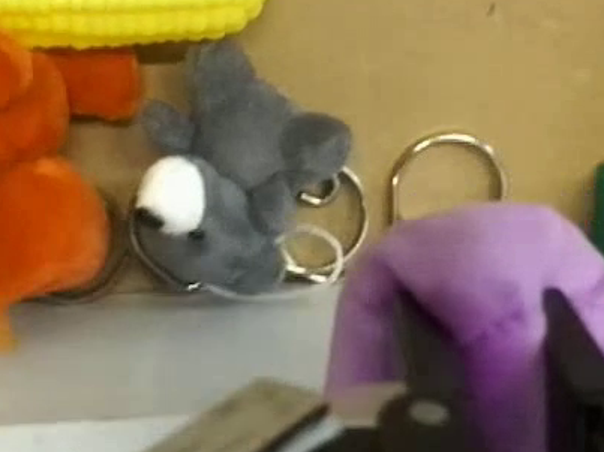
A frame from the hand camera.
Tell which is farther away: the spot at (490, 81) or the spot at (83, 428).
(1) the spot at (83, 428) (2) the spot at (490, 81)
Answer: 2
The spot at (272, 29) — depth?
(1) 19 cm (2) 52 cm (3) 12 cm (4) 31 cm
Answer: 4
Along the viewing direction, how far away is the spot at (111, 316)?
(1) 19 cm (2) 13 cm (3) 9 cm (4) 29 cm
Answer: 4
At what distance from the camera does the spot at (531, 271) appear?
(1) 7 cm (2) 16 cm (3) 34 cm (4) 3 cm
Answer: 2
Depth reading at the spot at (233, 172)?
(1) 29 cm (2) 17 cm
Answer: 1
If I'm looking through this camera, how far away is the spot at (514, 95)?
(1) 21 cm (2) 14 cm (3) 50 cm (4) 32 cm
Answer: 4
